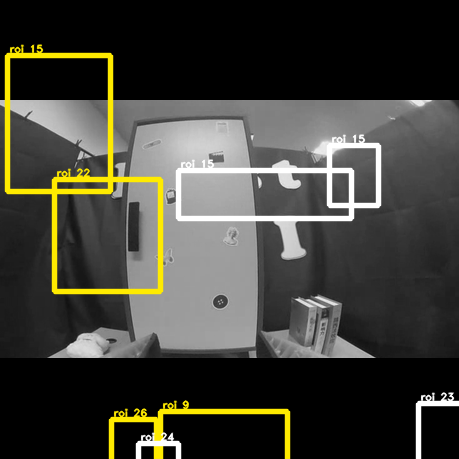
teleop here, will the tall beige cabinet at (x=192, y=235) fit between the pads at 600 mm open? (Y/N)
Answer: Y.
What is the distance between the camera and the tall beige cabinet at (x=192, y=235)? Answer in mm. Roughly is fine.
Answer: About 509 mm.
